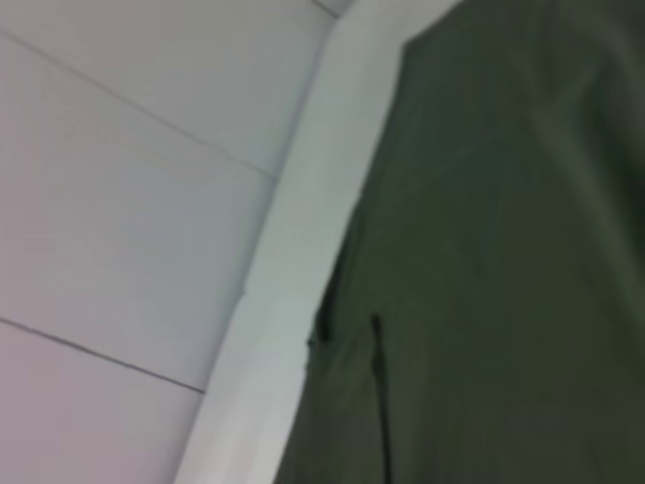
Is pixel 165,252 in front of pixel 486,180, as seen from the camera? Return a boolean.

False

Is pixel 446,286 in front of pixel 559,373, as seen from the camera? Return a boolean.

False

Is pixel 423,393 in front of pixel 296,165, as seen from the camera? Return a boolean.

True

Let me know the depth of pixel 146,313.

90.8 centimetres

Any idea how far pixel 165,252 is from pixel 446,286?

59.1 centimetres

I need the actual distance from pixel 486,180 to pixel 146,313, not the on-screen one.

60.1 centimetres

